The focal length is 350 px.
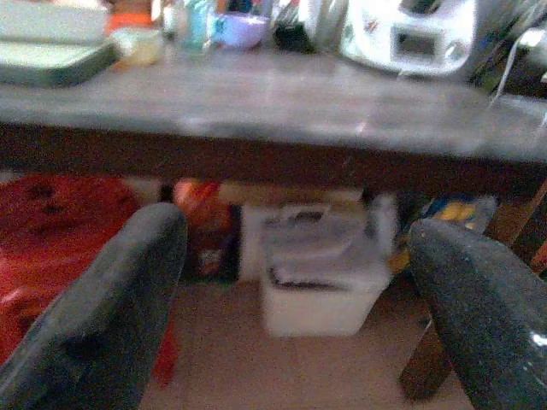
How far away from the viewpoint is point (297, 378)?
2.899 feet

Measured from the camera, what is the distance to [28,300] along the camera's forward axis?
52.9 cm

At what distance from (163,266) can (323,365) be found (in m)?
0.95

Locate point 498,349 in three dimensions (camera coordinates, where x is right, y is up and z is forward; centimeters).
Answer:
(4.2, -2.7, 6.4)

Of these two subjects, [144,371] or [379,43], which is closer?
[144,371]

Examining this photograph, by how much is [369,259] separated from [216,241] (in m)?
0.46

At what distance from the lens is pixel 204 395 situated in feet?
2.70

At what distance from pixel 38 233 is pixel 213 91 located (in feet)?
1.25

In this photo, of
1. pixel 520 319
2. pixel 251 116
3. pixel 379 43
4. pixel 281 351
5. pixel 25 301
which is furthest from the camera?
pixel 281 351

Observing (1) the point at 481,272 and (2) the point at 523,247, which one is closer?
(1) the point at 481,272

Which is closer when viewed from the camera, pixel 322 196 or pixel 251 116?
pixel 251 116

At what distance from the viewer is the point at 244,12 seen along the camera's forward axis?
2.800 ft

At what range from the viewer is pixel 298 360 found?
0.93 meters

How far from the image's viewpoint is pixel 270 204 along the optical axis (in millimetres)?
996

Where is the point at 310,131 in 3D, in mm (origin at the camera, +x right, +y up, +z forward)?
(38, 81, 388)

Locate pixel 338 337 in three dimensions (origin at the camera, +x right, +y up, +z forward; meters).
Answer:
(0.179, -0.389, 1.001)

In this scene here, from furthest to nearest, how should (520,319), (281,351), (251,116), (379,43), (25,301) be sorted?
(281,351)
(379,43)
(25,301)
(251,116)
(520,319)

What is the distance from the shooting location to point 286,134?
386mm

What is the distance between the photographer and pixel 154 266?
75mm

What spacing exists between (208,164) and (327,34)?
0.69 metres

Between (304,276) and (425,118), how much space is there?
0.48m

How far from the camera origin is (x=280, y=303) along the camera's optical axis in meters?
0.89

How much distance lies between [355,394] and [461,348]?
928 mm
